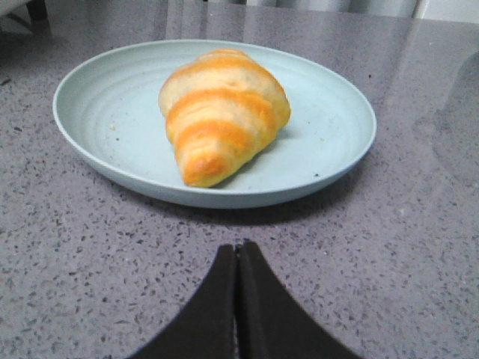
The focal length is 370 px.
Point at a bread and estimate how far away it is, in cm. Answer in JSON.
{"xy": [225, 108], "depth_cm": 20.5}
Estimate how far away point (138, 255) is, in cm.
16.7
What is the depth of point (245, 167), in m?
0.224
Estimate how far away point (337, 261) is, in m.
0.176
